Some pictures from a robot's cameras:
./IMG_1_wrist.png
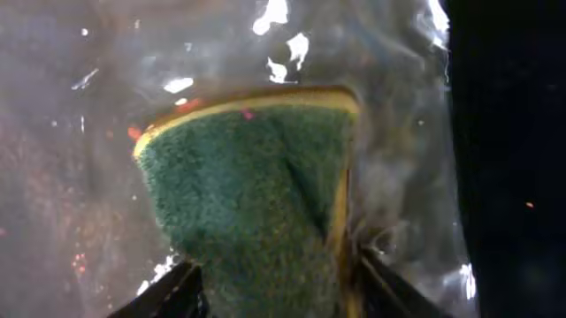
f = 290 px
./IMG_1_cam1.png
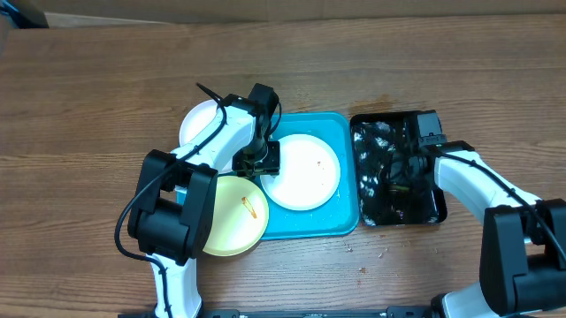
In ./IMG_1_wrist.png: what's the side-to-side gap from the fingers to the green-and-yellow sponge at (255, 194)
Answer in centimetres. left: 0.6 centimetres
